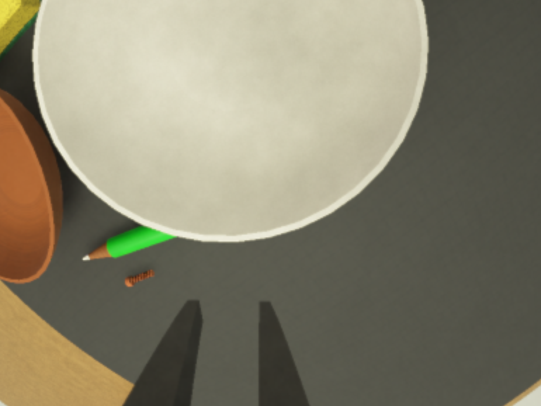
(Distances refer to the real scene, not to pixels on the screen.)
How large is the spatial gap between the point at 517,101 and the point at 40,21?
0.29 m

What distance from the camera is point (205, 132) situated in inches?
6.25

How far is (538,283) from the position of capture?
236 millimetres

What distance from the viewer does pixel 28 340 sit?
1.36 m

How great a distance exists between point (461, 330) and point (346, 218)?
20.9cm

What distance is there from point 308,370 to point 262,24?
0.957 feet

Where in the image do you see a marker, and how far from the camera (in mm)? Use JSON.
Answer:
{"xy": [128, 242], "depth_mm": 180}

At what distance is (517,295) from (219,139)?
1.118ft

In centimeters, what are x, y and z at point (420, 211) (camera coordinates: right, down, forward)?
(10.5, 0.6, 19.1)

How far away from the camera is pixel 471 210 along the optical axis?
7.57 inches

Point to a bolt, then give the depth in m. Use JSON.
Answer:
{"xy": [138, 277], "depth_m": 0.203}

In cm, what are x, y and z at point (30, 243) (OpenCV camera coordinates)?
(-18.2, 3.1, 17.4)

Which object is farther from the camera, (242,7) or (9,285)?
(9,285)

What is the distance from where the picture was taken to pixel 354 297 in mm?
222

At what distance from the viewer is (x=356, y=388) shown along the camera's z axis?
0.941 ft

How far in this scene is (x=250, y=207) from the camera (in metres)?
0.14

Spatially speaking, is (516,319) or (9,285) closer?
(9,285)

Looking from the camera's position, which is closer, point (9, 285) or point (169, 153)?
point (169, 153)

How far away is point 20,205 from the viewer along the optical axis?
0.18 m

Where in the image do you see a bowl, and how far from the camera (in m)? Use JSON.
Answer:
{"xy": [229, 75], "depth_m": 0.149}
